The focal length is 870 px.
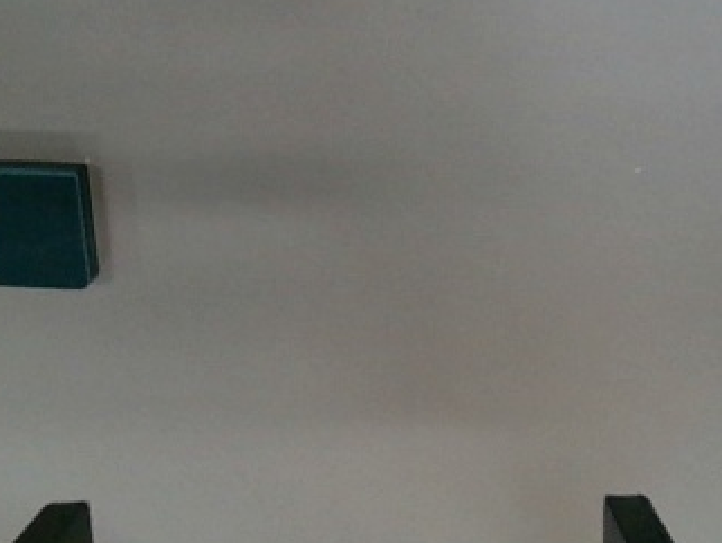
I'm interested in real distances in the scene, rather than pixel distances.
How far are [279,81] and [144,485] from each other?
32.3 cm

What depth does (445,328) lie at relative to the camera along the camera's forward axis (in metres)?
0.572

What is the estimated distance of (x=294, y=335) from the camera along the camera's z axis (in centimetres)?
59.0

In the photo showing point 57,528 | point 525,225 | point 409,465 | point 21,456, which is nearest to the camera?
point 57,528

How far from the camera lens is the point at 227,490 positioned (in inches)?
25.63

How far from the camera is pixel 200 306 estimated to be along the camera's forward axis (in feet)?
1.936

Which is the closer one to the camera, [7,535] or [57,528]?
[57,528]

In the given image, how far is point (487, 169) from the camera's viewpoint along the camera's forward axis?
52.4 cm

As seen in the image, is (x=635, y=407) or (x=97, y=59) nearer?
(x=97, y=59)

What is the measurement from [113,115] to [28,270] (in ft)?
0.390

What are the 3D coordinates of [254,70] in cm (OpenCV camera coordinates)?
(-6.4, -12.1, 51.8)

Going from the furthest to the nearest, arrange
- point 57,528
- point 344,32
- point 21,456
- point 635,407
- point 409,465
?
point 21,456
point 409,465
point 635,407
point 344,32
point 57,528

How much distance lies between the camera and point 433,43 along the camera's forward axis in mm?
497

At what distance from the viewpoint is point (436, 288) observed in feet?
1.842

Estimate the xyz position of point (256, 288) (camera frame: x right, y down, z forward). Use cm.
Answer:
(-6.8, 1.0, 57.9)

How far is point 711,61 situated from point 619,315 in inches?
6.63

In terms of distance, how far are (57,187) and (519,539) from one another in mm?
399

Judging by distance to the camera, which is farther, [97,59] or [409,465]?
[409,465]

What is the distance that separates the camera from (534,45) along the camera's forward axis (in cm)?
48.9

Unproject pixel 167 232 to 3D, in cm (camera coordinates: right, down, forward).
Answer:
(-12.6, -2.6, 57.0)

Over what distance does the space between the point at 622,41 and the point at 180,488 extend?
439mm

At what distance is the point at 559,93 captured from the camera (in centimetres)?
49.8
